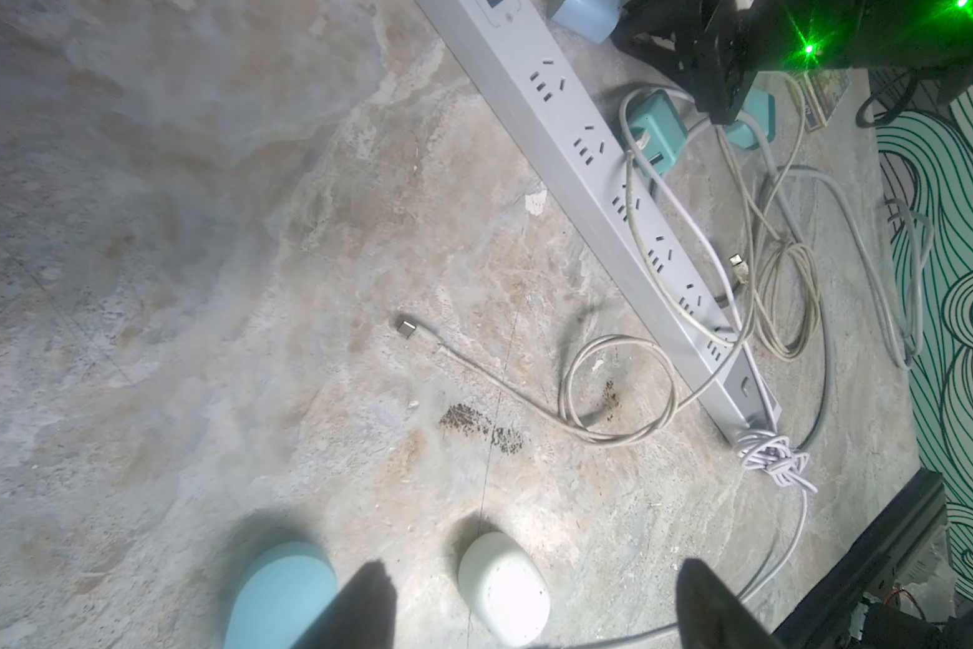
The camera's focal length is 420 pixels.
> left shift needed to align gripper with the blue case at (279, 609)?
yes
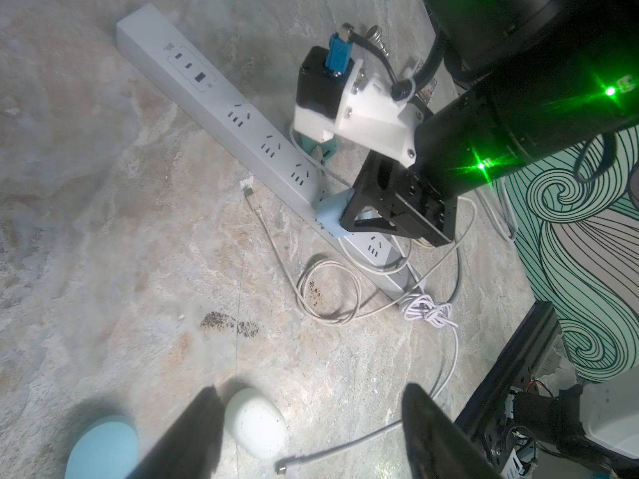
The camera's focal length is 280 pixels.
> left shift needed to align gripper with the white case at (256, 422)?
yes
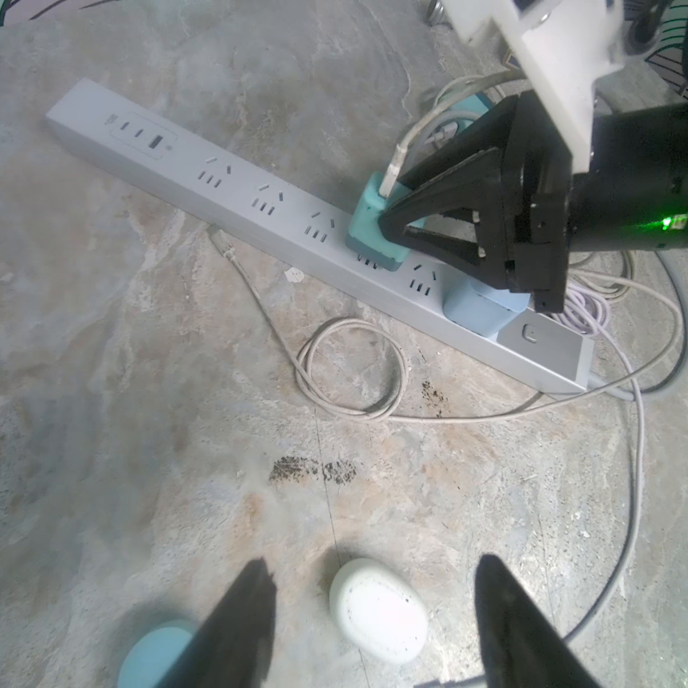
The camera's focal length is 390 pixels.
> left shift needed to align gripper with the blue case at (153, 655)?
yes
